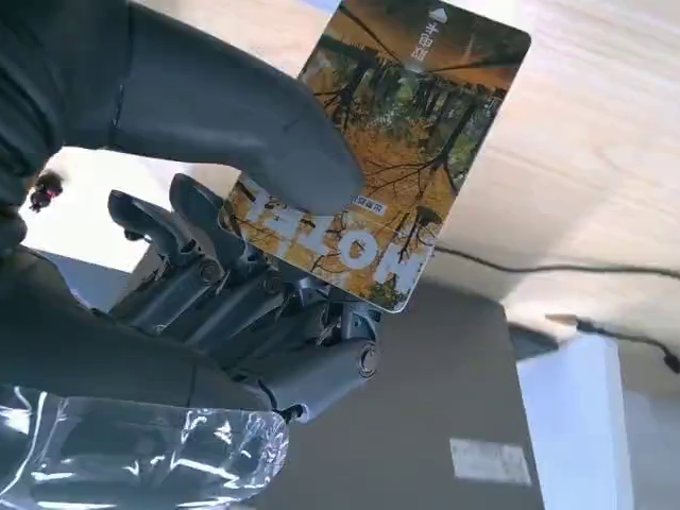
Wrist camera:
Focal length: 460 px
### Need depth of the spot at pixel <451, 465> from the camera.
338 millimetres

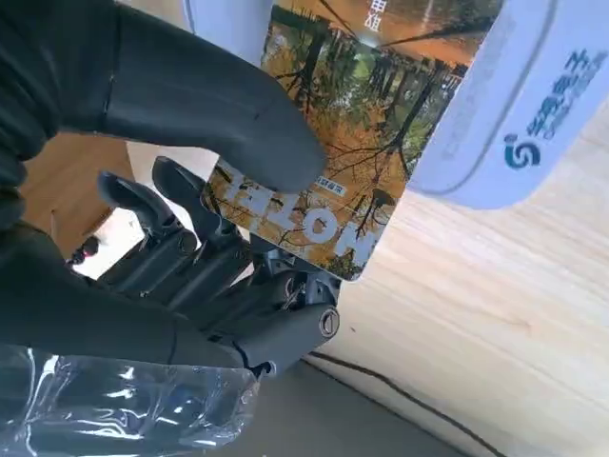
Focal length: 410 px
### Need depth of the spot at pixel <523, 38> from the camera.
95 millimetres

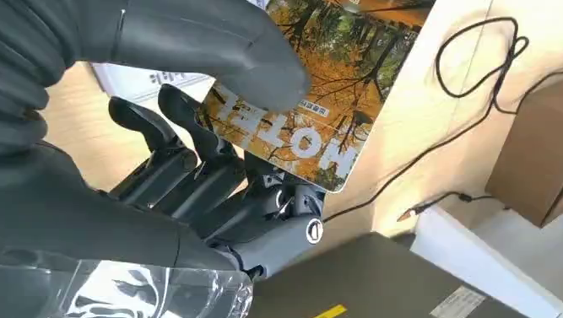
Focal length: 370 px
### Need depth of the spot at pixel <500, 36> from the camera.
460 millimetres

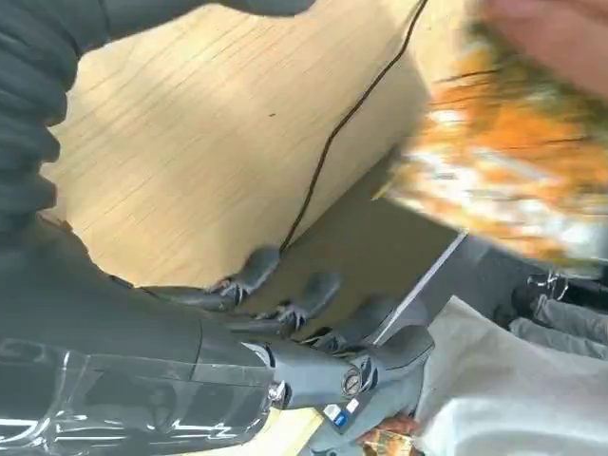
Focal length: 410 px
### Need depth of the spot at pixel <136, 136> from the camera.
328 millimetres

